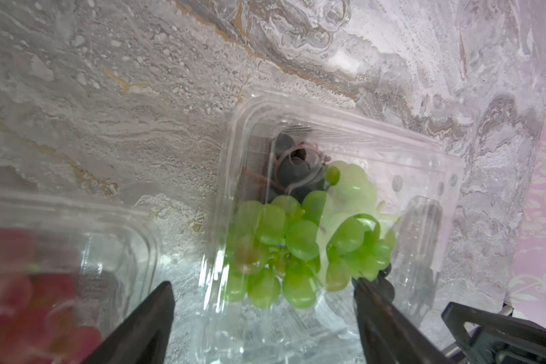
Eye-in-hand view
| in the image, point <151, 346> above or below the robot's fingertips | below |
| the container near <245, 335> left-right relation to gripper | left |
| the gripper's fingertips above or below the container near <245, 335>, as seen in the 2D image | above |
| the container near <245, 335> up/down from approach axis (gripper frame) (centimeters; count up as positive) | -11.4 |
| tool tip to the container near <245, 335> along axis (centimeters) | 4.4 |
